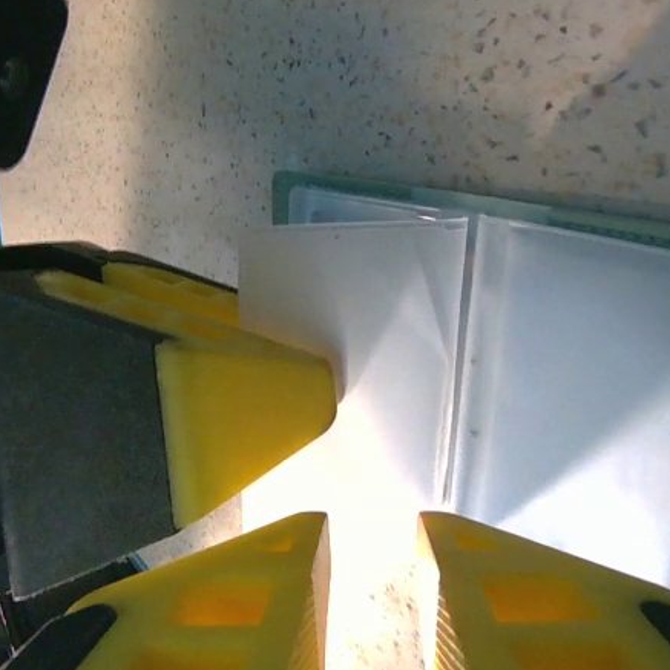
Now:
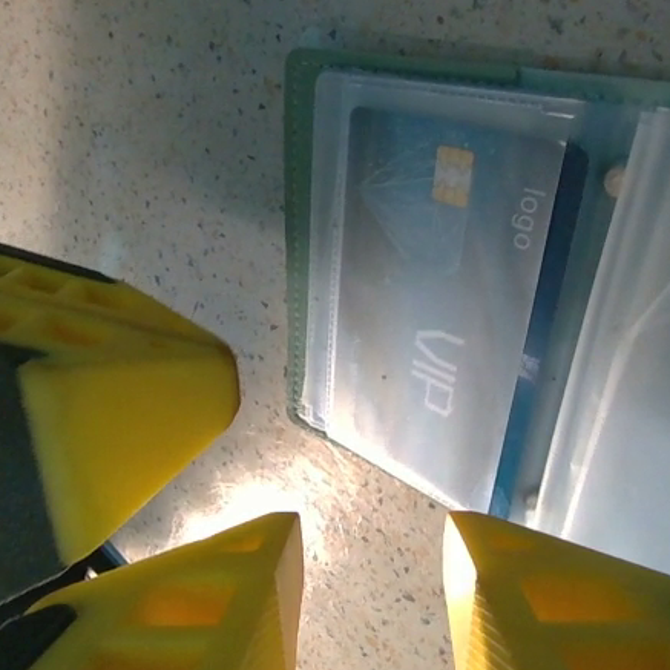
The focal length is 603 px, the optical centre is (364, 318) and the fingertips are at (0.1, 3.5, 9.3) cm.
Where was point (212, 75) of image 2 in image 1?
[232, 186]
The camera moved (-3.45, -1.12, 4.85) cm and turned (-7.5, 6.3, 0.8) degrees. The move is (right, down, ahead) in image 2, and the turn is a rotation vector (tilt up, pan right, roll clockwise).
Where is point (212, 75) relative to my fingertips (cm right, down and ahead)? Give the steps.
Match in image 1: (232, 186)
Lens distortion: small
Corrected for the turn = (232, 186) rotated by (7.5, -6.3, -0.8) degrees = (151, 97)
Shift in x = 151 - 212 = -61 px
Pixels from centre = 151 - 364 = -213 px
Depth = (focal length · move right - pixels from centre · move ahead) / shift = (603 · (-3.45) - (-213) · 4.85) / (-61) = (-2080.35 - (-1033.05)) / (-61) = -1047.3 / (-61) = 17.2 cm
Right of the camera = (x - centre x) · depth / focal length = (212 - 364) · 17.2 / 603 = -4.3 cm
Down from the camera = (y - centre y) · depth / focal length = (75 - 318) · 17.2 / 603 = -6.9 cm
Offset = (right, down, depth) - fingertips = (-4.3, -6.9, 17.2) - (0.1, 3.5, 9.3) = (-4.4, -10.4, 7.9) cm
Between the fingers? no
